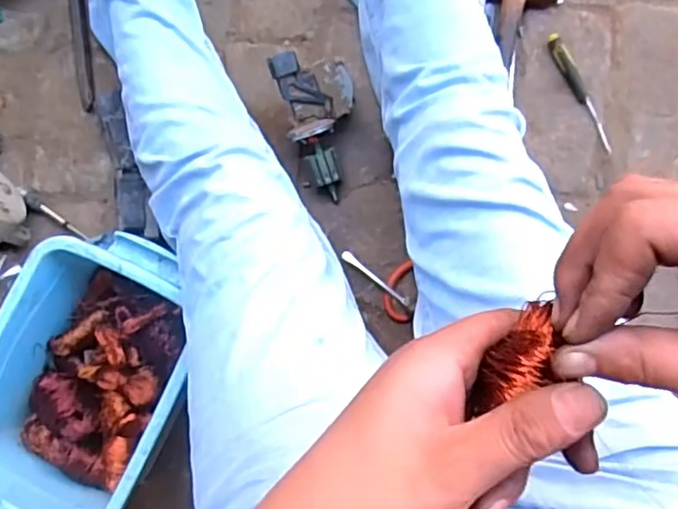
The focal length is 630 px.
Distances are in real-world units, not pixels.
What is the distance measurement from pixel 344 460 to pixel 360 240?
536 mm

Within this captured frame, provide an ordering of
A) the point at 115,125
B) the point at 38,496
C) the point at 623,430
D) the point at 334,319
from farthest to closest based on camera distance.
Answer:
the point at 115,125 → the point at 38,496 → the point at 334,319 → the point at 623,430

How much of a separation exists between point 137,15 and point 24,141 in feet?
0.836

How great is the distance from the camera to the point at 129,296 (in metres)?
0.722

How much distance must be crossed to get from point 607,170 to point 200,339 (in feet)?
1.675

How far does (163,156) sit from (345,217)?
0.783 feet

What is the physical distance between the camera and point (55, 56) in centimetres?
78.2

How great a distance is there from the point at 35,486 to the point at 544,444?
60.5cm

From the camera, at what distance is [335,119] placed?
0.720 m

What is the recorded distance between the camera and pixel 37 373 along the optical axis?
27.60 inches

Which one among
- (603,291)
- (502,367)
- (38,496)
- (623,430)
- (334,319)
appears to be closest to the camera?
(603,291)

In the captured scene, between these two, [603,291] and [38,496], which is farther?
[38,496]

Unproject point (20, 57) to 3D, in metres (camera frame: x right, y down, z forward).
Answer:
(-0.397, -0.246, 0.787)

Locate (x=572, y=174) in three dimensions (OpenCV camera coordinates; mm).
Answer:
(277, -95, 751)

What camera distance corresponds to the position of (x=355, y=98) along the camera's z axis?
76.2 centimetres

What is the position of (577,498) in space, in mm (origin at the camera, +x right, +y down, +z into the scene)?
(147, 151, 390)

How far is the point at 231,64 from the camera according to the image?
0.772 meters

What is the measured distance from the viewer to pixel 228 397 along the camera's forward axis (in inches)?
19.26

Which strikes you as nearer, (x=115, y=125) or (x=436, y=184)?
(x=436, y=184)

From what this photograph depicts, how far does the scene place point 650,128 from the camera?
74.2 centimetres

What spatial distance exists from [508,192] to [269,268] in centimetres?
20.6

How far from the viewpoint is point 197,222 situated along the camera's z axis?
0.564m

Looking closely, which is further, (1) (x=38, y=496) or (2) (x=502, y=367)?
(1) (x=38, y=496)
